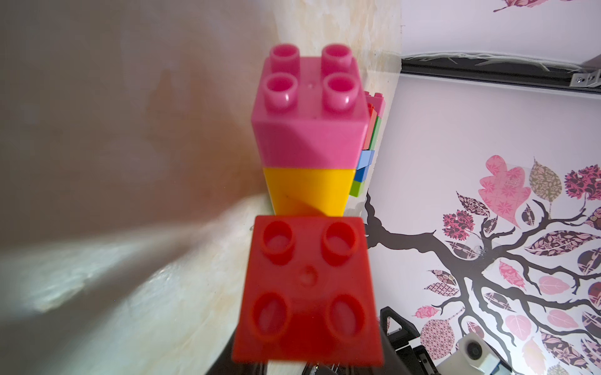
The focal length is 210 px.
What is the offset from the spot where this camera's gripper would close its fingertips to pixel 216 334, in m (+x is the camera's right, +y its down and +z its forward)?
(-0.052, 0.037, 0.031)

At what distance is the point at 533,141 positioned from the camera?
21.80 inches

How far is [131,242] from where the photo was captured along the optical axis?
0.223ft

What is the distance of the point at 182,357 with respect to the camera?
0.343 feet

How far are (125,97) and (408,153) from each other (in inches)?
29.14

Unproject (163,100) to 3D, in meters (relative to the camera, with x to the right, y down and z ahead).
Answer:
(-0.042, -0.023, 0.064)

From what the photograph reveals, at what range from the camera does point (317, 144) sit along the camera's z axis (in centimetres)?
6.4

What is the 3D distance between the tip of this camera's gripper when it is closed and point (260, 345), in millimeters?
45

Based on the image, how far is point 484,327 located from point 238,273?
0.819 meters

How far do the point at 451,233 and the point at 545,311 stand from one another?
0.268 metres

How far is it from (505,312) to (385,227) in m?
0.371

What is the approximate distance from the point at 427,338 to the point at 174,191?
0.886 metres

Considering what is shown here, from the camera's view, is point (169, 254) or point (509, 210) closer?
point (169, 254)

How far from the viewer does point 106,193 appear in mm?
58

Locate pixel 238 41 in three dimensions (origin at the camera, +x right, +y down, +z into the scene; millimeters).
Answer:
(-25, -51, 82)

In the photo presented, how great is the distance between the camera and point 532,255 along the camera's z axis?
55.8 centimetres

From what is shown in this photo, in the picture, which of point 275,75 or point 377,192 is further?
point 377,192

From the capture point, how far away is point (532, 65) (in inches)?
21.58

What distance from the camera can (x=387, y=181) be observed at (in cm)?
71.2

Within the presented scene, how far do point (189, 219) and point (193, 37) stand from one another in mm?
62

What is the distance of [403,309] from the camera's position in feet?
2.306

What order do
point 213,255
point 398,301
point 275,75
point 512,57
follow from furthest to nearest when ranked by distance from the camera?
1. point 398,301
2. point 512,57
3. point 213,255
4. point 275,75

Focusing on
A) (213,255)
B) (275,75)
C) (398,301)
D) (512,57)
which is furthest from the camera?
(398,301)

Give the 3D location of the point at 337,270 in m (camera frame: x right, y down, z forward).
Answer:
(0.010, 0.025, 0.063)

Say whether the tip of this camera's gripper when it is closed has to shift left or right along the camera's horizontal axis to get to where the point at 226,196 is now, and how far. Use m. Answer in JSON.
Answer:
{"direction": "left", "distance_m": 0.037}

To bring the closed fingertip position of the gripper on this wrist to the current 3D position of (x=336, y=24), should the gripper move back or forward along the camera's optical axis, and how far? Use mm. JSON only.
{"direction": "forward", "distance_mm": 63}
